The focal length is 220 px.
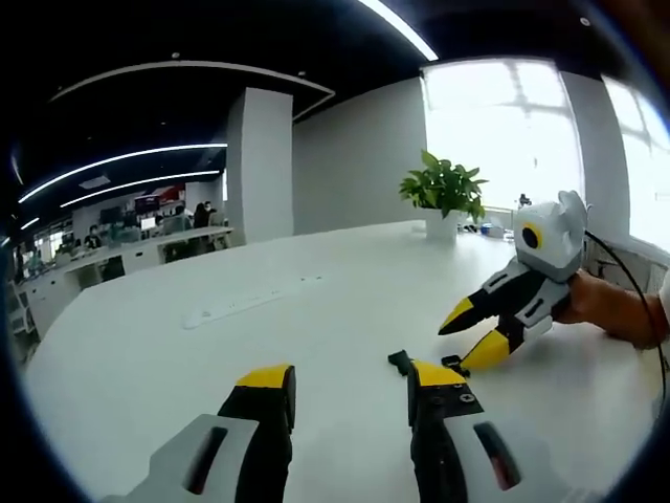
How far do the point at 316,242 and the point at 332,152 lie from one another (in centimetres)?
247.8

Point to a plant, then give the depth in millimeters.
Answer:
(445,189), 722 millimeters

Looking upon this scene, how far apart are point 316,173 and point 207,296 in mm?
3101

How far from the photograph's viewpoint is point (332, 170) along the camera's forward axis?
2921 mm

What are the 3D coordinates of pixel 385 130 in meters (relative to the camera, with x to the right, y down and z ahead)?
(0.495, -1.557, 2.251)

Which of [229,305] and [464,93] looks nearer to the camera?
[229,305]

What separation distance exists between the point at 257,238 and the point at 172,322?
2.227 meters

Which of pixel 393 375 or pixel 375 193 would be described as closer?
pixel 393 375

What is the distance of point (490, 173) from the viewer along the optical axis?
171.2 centimetres

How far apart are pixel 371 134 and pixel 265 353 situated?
2.773m

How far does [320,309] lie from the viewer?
31.2cm

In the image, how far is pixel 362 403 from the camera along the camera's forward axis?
14.9 cm

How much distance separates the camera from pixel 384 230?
1114 millimetres

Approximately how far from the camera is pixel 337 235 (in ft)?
3.231

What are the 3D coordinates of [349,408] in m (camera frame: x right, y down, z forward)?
(0.004, 0.113, 0.145)

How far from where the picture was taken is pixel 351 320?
28.3 cm

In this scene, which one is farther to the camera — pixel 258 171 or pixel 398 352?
pixel 258 171

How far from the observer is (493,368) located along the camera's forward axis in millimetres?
162
